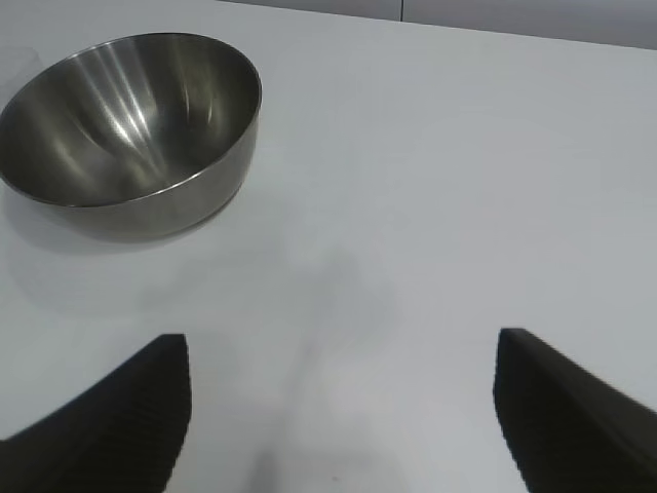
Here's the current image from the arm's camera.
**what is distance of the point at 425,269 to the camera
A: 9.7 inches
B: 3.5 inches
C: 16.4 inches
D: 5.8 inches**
C

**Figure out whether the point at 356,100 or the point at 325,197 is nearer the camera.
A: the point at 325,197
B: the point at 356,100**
A

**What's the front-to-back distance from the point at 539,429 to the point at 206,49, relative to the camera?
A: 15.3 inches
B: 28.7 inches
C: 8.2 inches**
A

